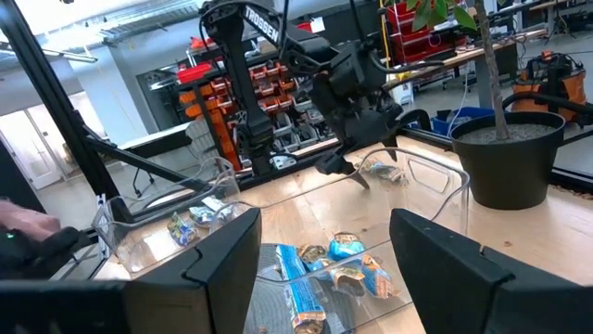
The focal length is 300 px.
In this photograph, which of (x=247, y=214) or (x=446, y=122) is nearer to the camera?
(x=247, y=214)

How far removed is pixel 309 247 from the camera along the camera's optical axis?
1.370 feet

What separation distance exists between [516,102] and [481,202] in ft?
8.706

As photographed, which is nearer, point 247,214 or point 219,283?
point 219,283

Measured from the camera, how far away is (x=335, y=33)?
491.5 centimetres

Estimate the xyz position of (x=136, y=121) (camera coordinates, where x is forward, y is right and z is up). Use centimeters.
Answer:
(486.9, -263.8, 77.6)

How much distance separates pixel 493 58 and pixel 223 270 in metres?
0.403

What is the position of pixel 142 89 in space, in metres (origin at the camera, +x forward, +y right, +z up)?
(4.804, -2.514, 1.276)

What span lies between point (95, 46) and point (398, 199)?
5.528m

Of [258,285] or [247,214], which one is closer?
[247,214]

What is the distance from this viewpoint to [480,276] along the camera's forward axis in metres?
0.061

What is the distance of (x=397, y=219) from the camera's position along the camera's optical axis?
0.328 feet

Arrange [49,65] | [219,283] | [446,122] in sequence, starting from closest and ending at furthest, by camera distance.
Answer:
[219,283]
[49,65]
[446,122]

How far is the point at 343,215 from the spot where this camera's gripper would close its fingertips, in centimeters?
38.7

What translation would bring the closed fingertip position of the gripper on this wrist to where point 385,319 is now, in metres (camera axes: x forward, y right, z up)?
(0.173, 0.073, -0.125)

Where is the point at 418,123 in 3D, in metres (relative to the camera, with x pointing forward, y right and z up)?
(0.769, 0.311, 0.115)

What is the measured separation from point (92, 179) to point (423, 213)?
0.704m

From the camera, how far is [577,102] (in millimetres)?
2282

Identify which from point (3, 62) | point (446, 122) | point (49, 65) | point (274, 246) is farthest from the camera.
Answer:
point (3, 62)

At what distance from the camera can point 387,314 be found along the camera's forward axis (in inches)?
11.31

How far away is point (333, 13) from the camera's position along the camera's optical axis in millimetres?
4831

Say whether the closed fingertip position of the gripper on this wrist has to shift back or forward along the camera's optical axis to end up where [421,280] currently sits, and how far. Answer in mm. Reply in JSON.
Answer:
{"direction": "back", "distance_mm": 24}

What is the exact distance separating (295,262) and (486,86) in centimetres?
318.0

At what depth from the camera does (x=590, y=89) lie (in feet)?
9.156

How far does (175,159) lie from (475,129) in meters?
4.988

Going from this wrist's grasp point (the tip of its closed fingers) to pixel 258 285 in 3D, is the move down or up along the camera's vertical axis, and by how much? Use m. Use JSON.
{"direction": "down", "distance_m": 0.131}

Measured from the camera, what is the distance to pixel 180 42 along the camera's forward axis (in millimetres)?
4878
